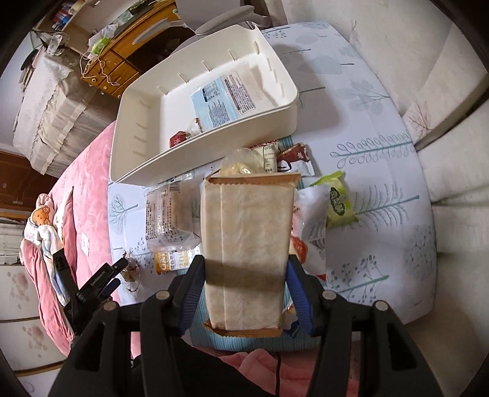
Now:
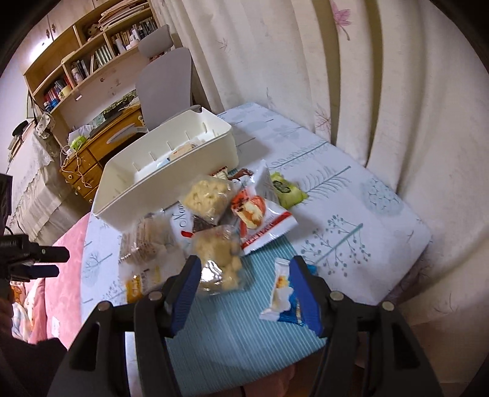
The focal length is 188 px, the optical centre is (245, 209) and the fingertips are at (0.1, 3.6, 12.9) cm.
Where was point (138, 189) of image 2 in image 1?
[163, 159]
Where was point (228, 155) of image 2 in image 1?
[284, 125]
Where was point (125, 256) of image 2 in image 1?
[151, 236]
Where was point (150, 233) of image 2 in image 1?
[177, 214]
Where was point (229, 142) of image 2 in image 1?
[289, 113]
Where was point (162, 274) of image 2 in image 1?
[190, 256]
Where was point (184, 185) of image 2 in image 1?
[220, 151]
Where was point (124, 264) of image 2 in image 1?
[151, 239]
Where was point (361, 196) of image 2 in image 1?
[407, 242]
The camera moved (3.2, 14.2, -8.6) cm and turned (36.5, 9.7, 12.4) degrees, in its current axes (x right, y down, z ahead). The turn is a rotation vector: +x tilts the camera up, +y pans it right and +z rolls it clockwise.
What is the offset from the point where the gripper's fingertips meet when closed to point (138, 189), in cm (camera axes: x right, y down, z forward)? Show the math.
In image 1: (163, 159)
Lens distortion: large, but it has little effect on this depth
Corrected for the turn = (163, 159) rotated by (-36.5, -9.7, -12.4) degrees = (117, 311)
Parallax in y = 311 − 189 = 122 px
Pixels from centre = 311 − 209 = 102 px
Depth = (focal length × move down − pixels from centre × move ahead) ÷ parallax = (188 × 14.2 − 102 × (-8.6)) ÷ 122 = (2669.6 − (-877.2)) ÷ 122 = 3546.8 ÷ 122 = 29.1 cm
Right of the camera ≈ -18.8 cm
Down from the camera ≈ -3.6 cm
From the fingertips = (right, down, depth) − fingertips = (-18.8, -3.6, 29.1) − (0.1, 3.6, 12.9) = (-18.9, -7.2, 16.2) cm
Between the fingers? no
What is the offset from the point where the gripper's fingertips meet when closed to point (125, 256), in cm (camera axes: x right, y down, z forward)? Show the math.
In image 1: (151, 236)
Lens distortion: large, but it has little effect on this depth
Corrected for the turn = (151, 236) rotated by (-36.5, -9.7, -12.4) degrees = (77, 458)
Parallax in y = 458 − 256 = 202 px
Pixels from centre = 458 − 209 = 249 px
Depth = (focal length × move down − pixels from centre × move ahead) ÷ parallax = (188 × 14.2 − 249 × (-8.6)) ÷ 202 = (2669.6 − (-2141.4)) ÷ 202 = 4811 ÷ 202 = 23.8 cm
Right of the camera ≈ -18.4 cm
Down from the camera ≈ 7.2 cm
From the fingertips = (right, down, depth) − fingertips = (-18.4, 7.2, 23.8) − (0.1, 3.6, 12.9) = (-18.5, 3.6, 10.9) cm
Between the fingers? no
